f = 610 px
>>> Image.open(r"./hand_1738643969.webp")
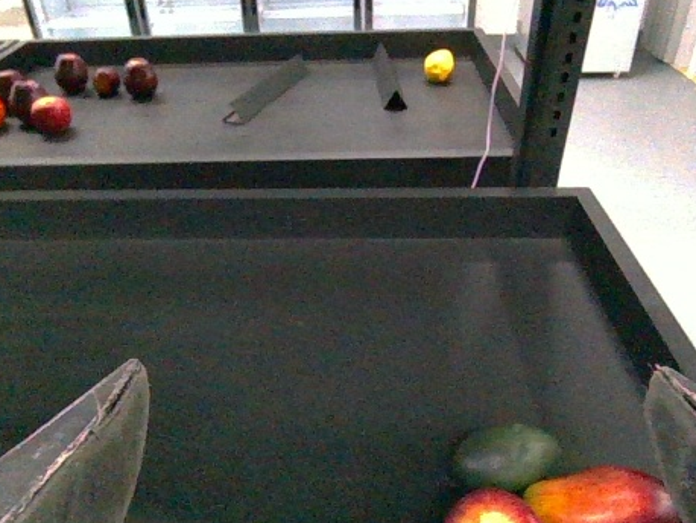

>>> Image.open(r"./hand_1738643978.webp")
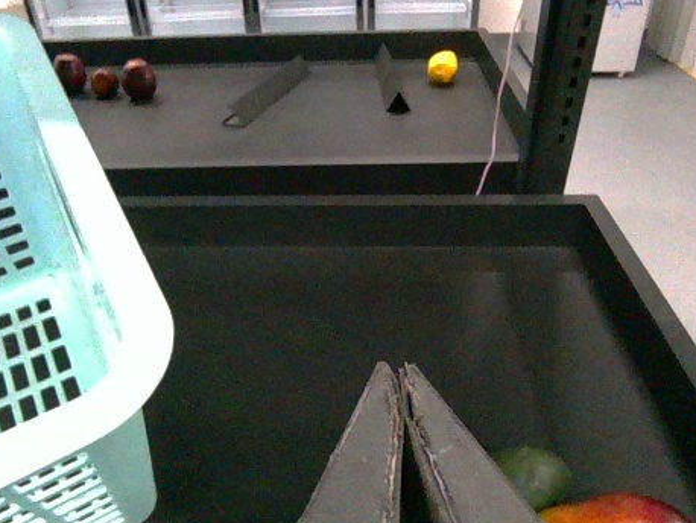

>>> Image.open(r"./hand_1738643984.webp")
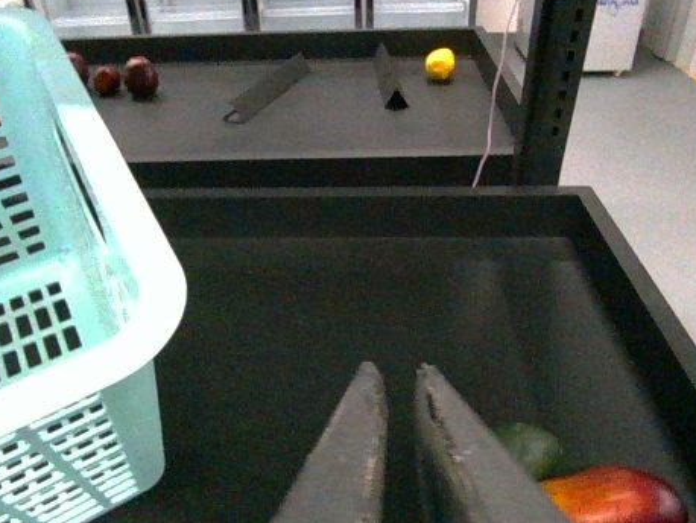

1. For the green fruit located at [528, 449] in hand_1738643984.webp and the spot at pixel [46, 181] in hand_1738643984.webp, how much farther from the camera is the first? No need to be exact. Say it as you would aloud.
Ten centimetres
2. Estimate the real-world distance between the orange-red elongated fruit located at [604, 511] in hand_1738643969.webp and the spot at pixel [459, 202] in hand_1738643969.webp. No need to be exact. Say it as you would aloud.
Forty-seven centimetres
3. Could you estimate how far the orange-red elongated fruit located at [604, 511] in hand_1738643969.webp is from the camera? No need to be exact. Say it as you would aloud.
Forty-six centimetres
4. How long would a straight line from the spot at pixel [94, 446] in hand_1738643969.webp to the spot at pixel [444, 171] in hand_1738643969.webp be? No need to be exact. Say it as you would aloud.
Eighty-nine centimetres
